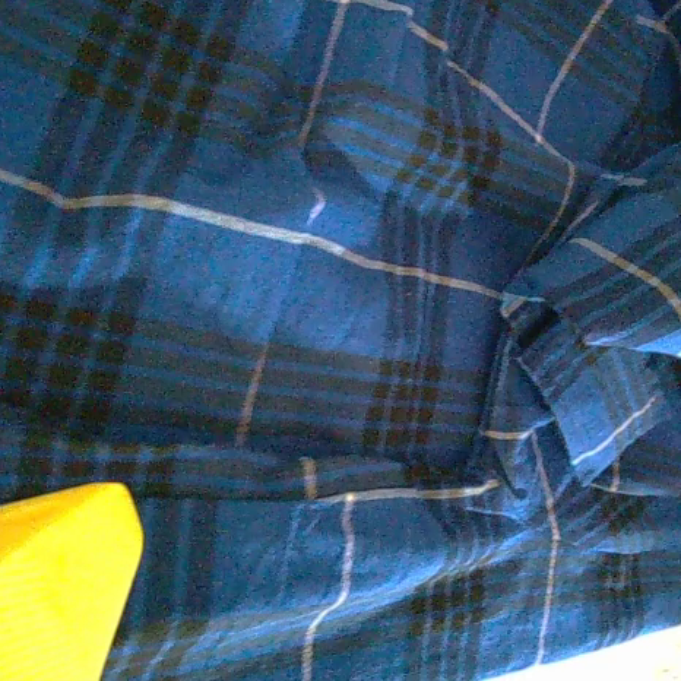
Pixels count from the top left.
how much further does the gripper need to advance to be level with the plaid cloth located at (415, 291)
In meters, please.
Still 0.143 meters.

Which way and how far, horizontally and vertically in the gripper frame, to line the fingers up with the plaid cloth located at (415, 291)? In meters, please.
You'd move 0.005 meters to the left and 0.025 meters down.

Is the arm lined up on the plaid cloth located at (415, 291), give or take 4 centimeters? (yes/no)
Yes.

